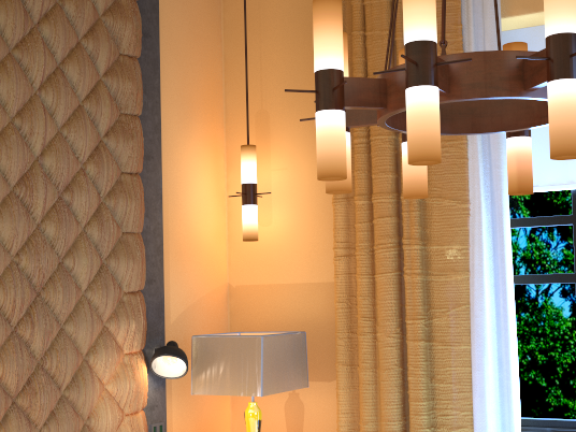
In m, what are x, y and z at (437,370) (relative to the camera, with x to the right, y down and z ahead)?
(0.75, 0.78, 4.77)

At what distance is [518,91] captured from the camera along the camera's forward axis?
2.64 metres

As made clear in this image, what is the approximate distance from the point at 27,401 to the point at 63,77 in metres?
1.44

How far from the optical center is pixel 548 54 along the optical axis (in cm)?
248

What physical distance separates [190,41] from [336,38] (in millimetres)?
2727

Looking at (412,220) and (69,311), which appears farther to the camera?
(412,220)

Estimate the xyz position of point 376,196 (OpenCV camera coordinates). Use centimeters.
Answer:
(46, -10, 490)

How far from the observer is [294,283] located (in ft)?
17.6

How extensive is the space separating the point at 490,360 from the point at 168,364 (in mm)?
1592

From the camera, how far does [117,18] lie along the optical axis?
4.67m

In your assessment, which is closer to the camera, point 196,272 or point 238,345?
point 238,345

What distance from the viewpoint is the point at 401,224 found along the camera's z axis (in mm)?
4922

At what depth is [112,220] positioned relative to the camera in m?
4.53

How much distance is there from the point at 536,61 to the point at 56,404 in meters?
2.61

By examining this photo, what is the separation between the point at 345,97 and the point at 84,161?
76.9 inches

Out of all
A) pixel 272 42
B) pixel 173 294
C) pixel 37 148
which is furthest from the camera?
pixel 272 42

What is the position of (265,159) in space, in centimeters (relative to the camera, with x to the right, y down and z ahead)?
(-13, -32, 550)

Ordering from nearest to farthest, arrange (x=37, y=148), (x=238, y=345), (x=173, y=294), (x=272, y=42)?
(x=37, y=148) < (x=238, y=345) < (x=173, y=294) < (x=272, y=42)

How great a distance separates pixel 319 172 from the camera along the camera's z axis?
2.77 meters

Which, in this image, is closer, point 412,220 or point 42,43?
point 42,43

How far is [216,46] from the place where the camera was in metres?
5.63

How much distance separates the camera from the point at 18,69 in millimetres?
4056

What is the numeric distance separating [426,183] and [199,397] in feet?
7.81
